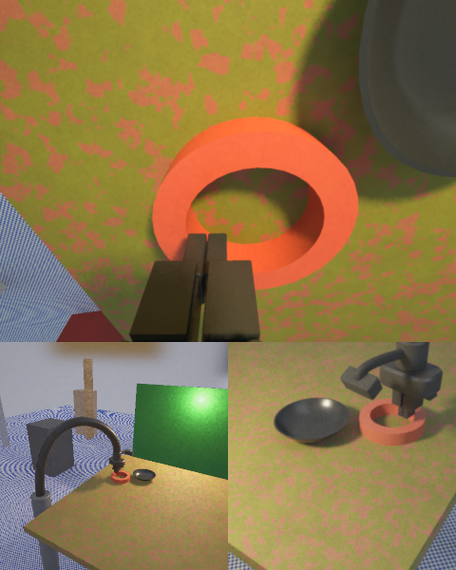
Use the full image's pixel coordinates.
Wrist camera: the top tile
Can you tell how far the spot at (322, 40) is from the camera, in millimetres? approx. 97mm
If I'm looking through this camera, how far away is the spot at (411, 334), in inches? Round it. approx. 9in
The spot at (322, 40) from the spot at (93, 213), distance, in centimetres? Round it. approx. 16cm
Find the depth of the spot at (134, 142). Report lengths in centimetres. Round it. approx. 12cm
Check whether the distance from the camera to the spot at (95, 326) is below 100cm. no
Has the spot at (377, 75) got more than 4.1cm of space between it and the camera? yes
